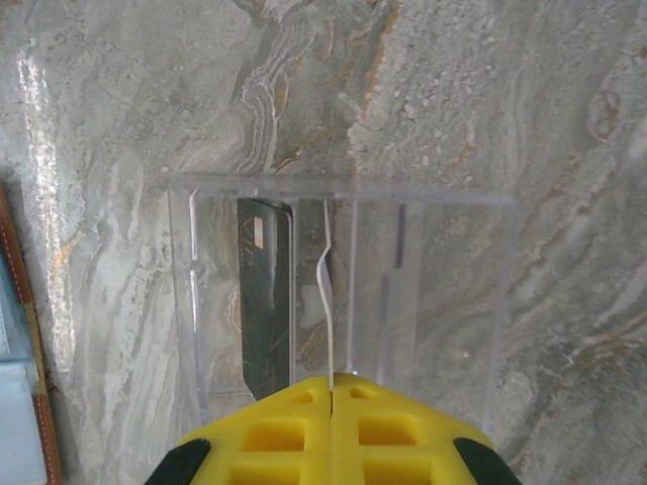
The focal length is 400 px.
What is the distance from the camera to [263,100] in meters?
0.16

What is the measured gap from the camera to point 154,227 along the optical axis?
0.17 m

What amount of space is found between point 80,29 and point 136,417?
171 mm

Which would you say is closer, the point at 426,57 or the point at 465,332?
the point at 426,57

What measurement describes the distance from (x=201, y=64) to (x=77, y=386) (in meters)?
0.15

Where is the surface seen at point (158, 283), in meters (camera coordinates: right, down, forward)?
(-0.074, 0.018, 0.175)

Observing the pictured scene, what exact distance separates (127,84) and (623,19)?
21.2 centimetres

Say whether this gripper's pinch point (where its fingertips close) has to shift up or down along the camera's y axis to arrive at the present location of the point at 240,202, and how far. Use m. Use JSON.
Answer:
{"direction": "up", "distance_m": 0.052}

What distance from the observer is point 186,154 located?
0.16m

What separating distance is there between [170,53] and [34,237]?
0.10 meters

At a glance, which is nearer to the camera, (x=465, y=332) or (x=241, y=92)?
(x=241, y=92)

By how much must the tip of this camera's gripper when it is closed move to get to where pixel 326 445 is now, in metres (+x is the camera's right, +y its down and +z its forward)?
(-0.001, -0.004, -0.032)

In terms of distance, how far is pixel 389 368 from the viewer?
0.20m

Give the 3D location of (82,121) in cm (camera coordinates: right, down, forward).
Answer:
(-9.7, -4.9, 15.6)

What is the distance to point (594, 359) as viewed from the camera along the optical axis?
8.31 inches

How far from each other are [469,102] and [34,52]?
0.18 m

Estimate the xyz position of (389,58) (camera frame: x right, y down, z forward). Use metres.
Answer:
(0.027, -0.077, 0.164)

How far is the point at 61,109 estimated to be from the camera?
0.507 ft

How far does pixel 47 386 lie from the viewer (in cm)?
18.1

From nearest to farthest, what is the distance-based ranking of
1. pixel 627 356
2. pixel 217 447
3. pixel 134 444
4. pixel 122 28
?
pixel 217 447
pixel 122 28
pixel 134 444
pixel 627 356

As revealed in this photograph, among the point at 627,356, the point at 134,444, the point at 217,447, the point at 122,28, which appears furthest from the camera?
the point at 627,356

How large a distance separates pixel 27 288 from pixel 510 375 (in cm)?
23.4

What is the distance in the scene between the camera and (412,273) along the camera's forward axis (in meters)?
0.19

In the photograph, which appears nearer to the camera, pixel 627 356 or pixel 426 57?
pixel 426 57

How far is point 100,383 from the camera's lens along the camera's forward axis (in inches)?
7.20

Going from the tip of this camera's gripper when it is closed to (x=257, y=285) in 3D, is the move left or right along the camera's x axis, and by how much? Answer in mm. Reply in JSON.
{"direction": "left", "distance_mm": 28}

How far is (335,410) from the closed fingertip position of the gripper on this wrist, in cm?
2.2
